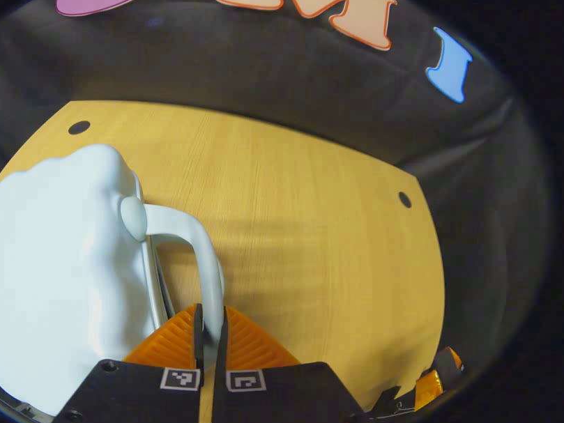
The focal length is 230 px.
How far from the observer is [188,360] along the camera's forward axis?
0.244 ft

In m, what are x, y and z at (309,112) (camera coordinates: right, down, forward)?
(0.084, -0.270, 0.500)

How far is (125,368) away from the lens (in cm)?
5.0

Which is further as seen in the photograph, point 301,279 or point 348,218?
point 348,218

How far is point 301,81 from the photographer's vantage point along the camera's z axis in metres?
0.419

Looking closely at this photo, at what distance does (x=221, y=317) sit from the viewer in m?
0.120

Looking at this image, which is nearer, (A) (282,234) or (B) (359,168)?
(A) (282,234)

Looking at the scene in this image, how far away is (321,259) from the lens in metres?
0.383

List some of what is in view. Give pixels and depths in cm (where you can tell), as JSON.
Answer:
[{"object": "wooden table", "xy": [314, 230], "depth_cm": 40.9}, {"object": "small pale blue hard-shell suitcase", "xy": [49, 286]}]

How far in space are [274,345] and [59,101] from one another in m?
0.801

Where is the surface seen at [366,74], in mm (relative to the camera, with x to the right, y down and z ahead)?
(219, -337, 388)

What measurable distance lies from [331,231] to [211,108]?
42.6 cm

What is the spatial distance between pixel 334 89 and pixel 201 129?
32.6 cm

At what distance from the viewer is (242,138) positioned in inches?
18.54

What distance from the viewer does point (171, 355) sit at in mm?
74

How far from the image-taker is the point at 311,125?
1.753 feet

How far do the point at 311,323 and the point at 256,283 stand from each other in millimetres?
123

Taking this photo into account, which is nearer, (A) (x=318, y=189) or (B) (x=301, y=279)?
(B) (x=301, y=279)
